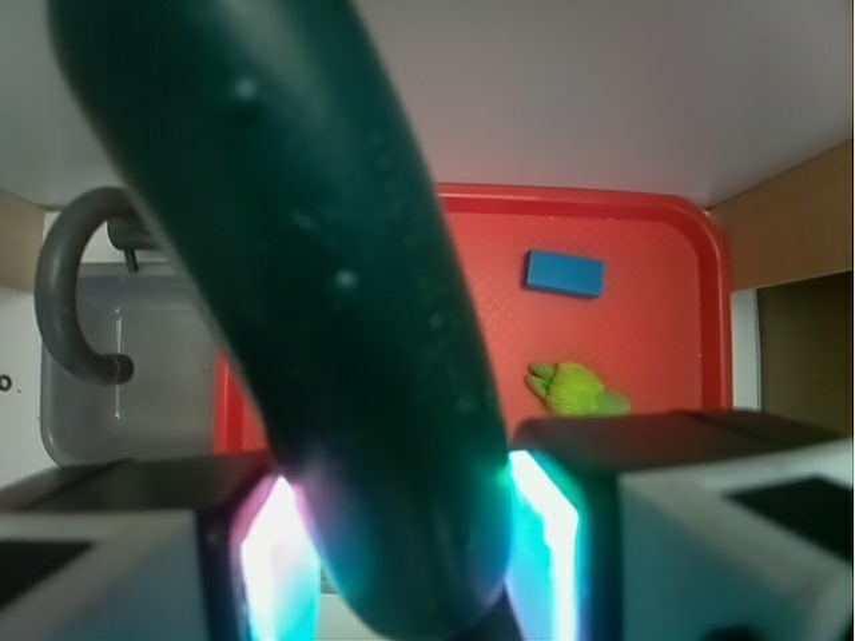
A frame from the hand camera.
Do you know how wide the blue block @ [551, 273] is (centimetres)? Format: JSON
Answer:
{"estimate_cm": 2.9}
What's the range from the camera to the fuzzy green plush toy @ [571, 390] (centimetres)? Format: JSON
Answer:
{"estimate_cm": 31.5}
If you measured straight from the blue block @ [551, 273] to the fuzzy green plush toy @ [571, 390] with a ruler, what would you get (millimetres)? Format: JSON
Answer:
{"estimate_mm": 91}
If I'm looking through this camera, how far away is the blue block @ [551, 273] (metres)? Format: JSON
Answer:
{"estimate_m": 0.339}
